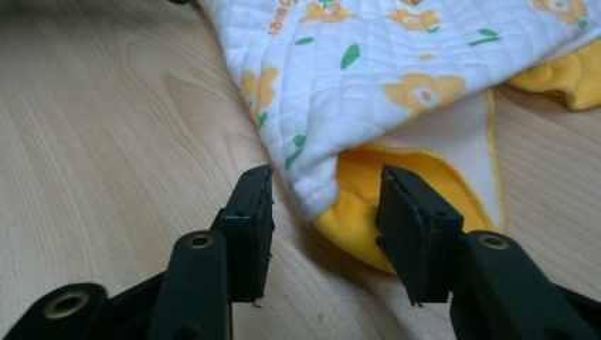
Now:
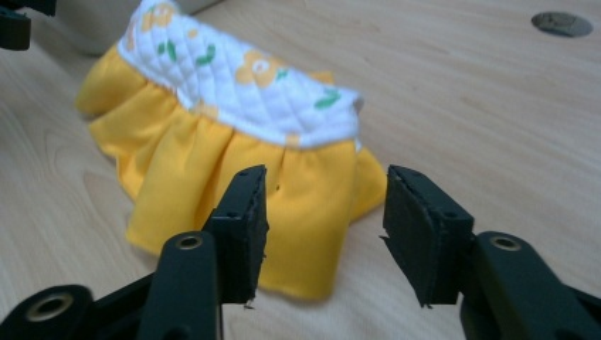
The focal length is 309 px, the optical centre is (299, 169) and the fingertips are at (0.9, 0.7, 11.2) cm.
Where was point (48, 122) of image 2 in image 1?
[115, 10]
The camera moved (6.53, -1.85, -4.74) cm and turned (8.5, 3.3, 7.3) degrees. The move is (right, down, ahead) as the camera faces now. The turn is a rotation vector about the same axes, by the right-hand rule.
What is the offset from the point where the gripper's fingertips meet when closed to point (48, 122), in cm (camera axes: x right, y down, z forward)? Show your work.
Match in image 1: (115, 10)
Lens distortion: small
Corrected for the turn = (115, 10) rotated by (-8.5, -3.3, -7.3) degrees = (86, 84)
Parallax in x = 86 − 48 = 38 px
Pixels from centre = 86 − 299 = -213 px
Depth = (focal length × move right − pixels from centre × move ahead) / parallax = (309 × 6.53 − (-213) × (-4.74)) / 38 = (2017.77 − 1009.62) / 38 = 1008.15 / 38 = 26.5 cm
Right of the camera ≈ -21.8 cm
Down from the camera ≈ -4.1 cm
From the fingertips = (right, down, depth) − fingertips = (-21.8, -4.1, 26.5) − (0.9, 0.7, 11.2) = (-22.7, -4.8, 15.3) cm
Between the fingers? no
